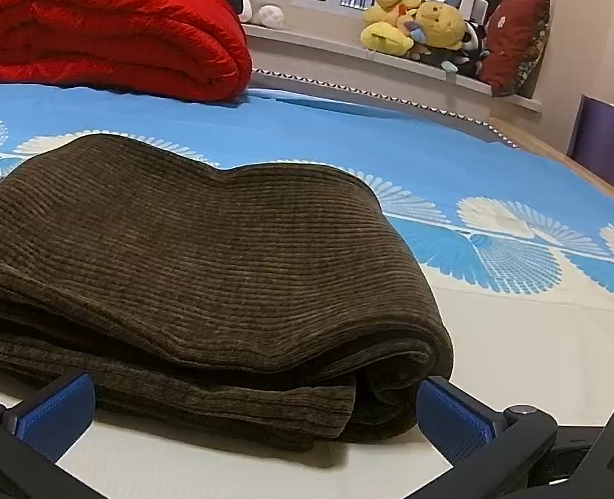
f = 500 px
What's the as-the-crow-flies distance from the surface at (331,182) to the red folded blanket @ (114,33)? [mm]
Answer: 684
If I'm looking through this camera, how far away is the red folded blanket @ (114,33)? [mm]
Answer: 860
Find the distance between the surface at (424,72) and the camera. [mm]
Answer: 1503
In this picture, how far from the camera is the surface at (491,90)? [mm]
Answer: 1542
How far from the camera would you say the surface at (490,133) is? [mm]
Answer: 1440
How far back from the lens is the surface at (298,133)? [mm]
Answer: 902
